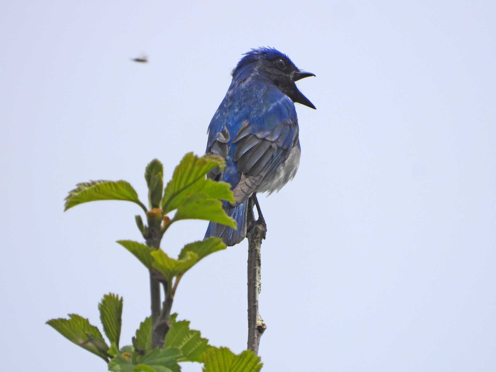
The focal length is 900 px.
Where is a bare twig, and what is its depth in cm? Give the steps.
Position in the image: (255, 285)
Endpoints: (255, 354), (256, 221)
Size in the image = √((256 - 255)² + (354 - 221)²) = 133 px
True size ≈ 8.8 cm
Depth = focal length × true size / size in the image = 900 × 8.8 / 133 = 59.5 cm
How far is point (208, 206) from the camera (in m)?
0.402
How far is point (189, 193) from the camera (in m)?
0.402
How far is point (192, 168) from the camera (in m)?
0.400
